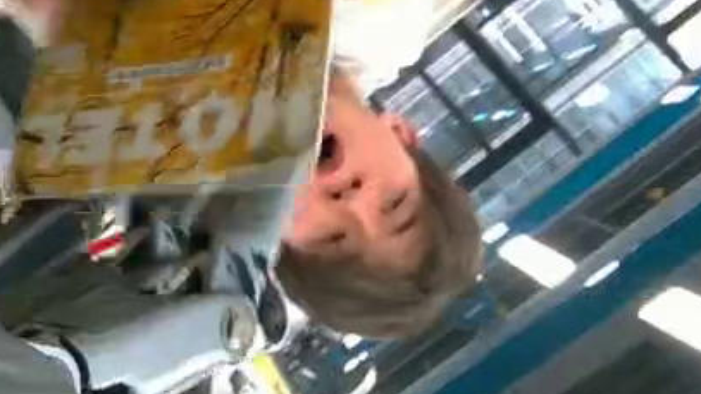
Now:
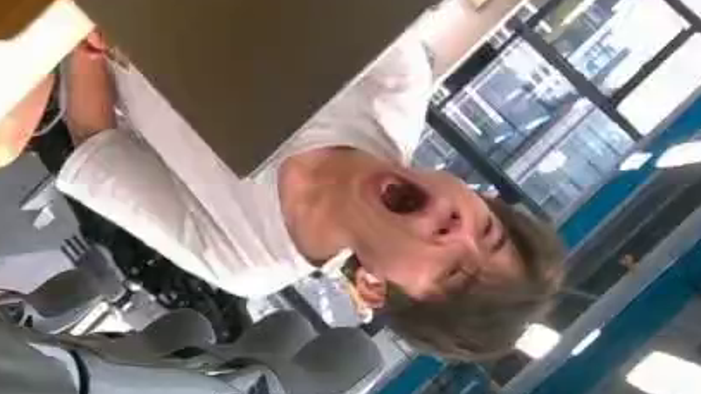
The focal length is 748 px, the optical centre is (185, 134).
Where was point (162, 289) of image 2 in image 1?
hidden
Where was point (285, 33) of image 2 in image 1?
out of view
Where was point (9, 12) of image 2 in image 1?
out of view
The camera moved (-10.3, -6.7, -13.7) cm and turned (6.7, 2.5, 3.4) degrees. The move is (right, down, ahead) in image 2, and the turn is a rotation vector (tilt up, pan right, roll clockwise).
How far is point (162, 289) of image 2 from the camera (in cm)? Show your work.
In image 1: hidden, so can't triangulate
Estimated depth ≈ 215.0 cm
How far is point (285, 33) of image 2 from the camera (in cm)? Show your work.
In image 1: out of view, so can't triangulate
Estimated depth ≈ 40.5 cm
